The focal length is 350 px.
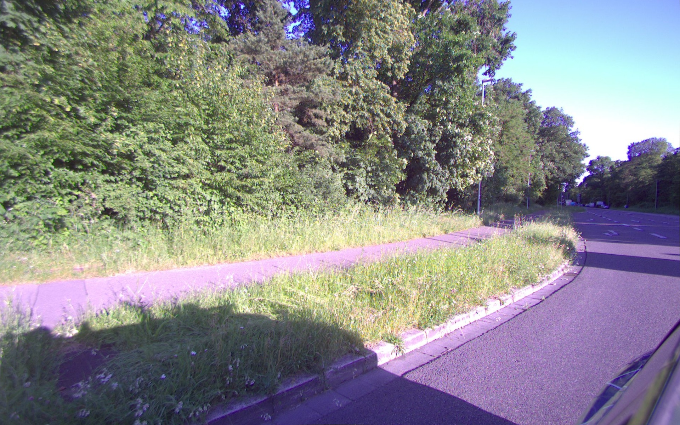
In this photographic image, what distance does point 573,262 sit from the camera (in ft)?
29.6

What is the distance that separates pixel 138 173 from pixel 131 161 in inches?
13.2

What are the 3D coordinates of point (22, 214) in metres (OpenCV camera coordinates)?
(-5.86, 0.12, 6.59)

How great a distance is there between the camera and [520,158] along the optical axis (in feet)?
150

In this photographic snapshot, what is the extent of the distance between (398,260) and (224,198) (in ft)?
16.4

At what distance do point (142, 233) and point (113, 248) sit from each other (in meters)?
0.79

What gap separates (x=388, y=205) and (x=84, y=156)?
10369 millimetres

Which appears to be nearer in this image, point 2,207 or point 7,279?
point 7,279

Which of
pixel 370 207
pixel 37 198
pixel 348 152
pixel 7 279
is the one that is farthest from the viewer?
pixel 348 152

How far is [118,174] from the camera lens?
24.8 ft

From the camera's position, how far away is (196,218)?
8526 mm

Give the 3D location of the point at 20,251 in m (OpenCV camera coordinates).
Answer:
(-5.63, 0.74, 6.29)

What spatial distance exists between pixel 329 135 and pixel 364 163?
1.94 meters

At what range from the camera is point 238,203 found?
9.66 meters

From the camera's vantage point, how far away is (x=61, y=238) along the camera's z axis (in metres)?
6.69

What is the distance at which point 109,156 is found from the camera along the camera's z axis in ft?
22.9

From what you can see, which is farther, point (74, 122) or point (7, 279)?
point (74, 122)

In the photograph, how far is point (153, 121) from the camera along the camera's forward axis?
26.1 ft

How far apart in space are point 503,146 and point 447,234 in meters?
34.9

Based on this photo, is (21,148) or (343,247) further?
(343,247)

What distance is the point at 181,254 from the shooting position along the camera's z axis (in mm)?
7281

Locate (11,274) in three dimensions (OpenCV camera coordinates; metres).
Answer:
(-4.84, 0.94, 5.25)

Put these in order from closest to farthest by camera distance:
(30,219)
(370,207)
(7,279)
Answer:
1. (7,279)
2. (30,219)
3. (370,207)
